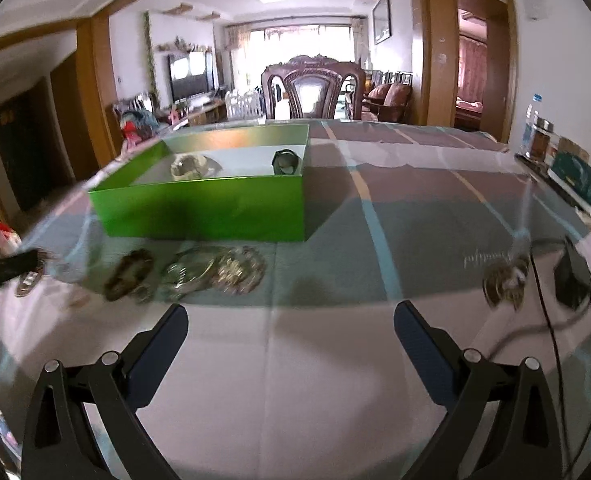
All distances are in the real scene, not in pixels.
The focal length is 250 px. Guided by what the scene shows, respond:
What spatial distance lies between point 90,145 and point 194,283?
3.929 meters

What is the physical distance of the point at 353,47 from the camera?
4.279 metres

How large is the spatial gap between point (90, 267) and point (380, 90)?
3.410 metres

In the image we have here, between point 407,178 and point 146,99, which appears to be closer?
point 407,178

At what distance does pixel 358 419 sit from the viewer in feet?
0.397

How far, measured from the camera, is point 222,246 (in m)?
0.255

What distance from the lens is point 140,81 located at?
8.642 feet

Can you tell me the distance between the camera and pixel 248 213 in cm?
23.4

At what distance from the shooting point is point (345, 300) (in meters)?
0.196

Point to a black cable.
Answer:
(544,308)

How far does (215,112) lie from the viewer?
4.217 m

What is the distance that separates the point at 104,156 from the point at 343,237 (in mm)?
3567

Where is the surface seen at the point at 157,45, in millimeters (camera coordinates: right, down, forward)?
(-2209, -3097, 2613)

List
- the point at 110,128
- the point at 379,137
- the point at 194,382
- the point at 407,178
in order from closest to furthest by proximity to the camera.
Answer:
the point at 194,382, the point at 407,178, the point at 379,137, the point at 110,128

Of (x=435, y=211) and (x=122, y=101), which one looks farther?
(x=122, y=101)

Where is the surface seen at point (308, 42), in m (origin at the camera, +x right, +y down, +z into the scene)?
(0.316, -4.451, 4.338)

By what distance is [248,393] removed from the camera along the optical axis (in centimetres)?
13.9

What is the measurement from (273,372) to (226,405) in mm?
40
